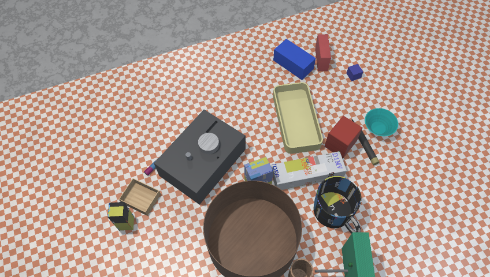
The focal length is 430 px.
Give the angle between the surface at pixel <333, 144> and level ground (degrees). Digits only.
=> 90
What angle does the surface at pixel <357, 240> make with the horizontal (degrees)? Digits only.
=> 0
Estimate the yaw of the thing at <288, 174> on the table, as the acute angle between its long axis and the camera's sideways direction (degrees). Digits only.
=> 12
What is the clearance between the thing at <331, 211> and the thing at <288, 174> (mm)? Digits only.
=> 26
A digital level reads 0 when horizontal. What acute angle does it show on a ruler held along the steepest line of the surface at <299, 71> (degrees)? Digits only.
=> 90
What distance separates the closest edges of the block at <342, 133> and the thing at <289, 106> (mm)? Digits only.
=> 8
